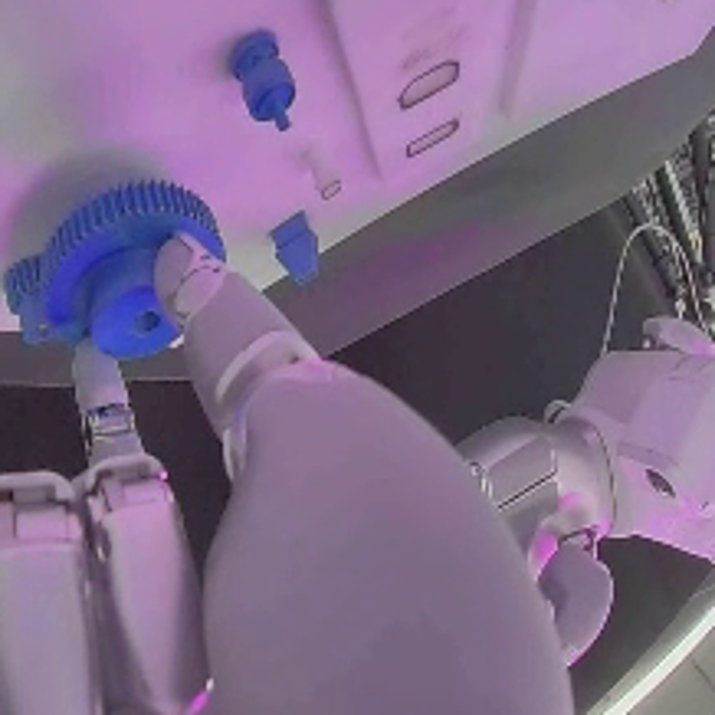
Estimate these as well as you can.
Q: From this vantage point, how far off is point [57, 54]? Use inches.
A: 3.1
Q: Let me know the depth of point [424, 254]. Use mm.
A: 419
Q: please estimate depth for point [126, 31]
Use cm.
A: 8.5
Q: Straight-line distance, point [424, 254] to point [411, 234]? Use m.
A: 0.077
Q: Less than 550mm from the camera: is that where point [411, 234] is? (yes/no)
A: yes
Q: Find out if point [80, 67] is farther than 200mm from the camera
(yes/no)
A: no
